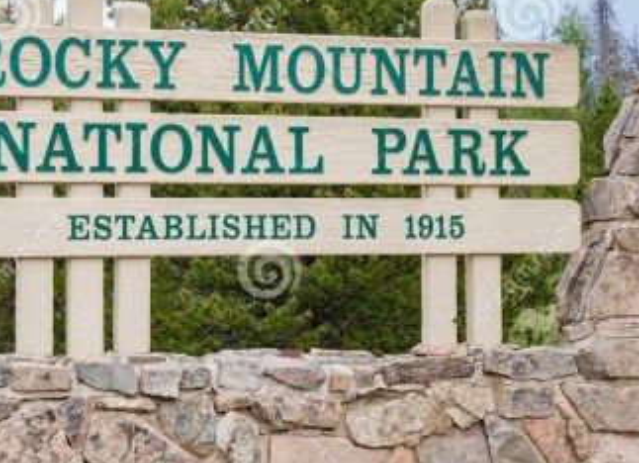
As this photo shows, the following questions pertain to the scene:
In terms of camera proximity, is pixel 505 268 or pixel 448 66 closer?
pixel 448 66

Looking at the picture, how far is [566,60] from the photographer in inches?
306

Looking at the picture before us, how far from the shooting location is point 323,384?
723 centimetres

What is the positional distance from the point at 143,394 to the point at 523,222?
7.88 ft

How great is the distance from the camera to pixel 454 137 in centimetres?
764

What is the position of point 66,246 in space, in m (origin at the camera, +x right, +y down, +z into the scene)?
(-1.37, 0.08, 7.18)

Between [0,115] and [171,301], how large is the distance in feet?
10.1

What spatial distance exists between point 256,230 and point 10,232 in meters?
1.31

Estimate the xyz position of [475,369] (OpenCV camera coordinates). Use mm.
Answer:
(894, 786, 7486)

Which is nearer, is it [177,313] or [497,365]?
[497,365]

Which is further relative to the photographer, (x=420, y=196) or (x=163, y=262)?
(x=163, y=262)

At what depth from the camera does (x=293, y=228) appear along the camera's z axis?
7388 mm

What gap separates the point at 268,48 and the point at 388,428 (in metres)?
2.24

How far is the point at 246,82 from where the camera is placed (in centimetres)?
741

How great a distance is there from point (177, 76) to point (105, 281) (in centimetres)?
374

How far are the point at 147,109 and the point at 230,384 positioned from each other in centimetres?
159

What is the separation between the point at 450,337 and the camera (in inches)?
302

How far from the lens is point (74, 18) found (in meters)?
7.23

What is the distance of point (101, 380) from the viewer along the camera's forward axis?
7.04m

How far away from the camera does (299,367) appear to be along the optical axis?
7.21m

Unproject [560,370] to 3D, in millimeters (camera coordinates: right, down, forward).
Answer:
(1396, 807, 7546)
